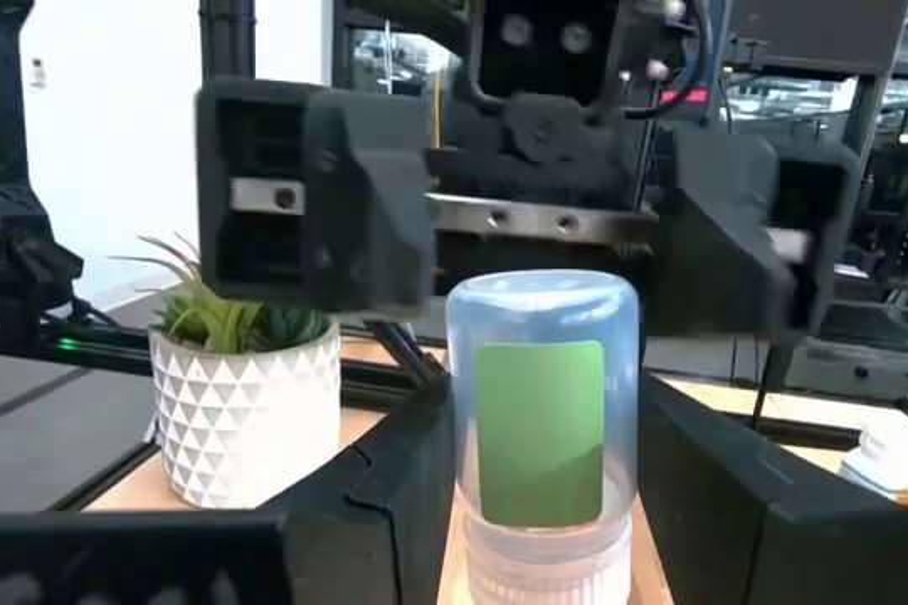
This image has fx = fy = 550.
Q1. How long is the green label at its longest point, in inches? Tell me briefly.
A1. Measured end to end, the green label is approximately 1.2 inches.

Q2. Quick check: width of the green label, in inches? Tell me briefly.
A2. The physical width of the green label comes out to 0.8 inches.

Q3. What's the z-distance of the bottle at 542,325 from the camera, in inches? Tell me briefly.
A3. Relative to the camera, the bottle at 542,325 sits at a depth of 3.6 inches.

